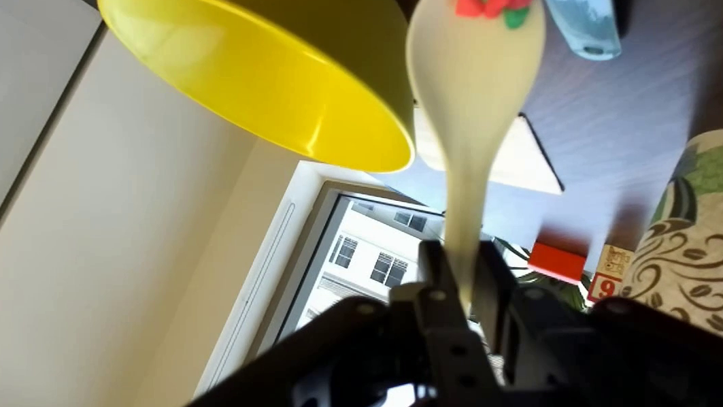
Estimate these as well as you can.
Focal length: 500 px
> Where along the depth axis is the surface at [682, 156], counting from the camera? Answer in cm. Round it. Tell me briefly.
The surface at [682, 156] is at a depth of 27 centimetres.
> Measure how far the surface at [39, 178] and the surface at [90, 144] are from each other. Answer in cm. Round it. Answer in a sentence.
Measured point to point, the surface at [39, 178] and the surface at [90, 144] are 17 centimetres apart.
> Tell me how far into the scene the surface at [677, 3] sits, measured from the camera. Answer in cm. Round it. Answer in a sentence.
In this image, the depth of the surface at [677, 3] is roughly 19 centimetres.
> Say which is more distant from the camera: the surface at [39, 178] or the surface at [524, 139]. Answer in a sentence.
Ranking the surface at [39, 178] and the surface at [524, 139] by depth, the farther comes out as the surface at [39, 178].
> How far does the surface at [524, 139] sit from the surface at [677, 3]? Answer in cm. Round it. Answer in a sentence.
The surface at [524, 139] lies at a distance from the surface at [677, 3] of about 16 centimetres.
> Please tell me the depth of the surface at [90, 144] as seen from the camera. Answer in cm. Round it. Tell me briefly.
The surface at [90, 144] is at a depth of 153 centimetres.
